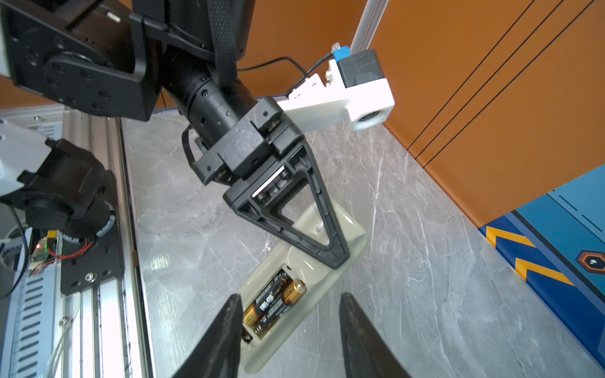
> how far do the fingers have to go forward to get to the battery near x=293, y=293
Around 3.8cm
> Gripper pointing at the battery near x=293, y=293 with under 2cm of offset from its axis?
No
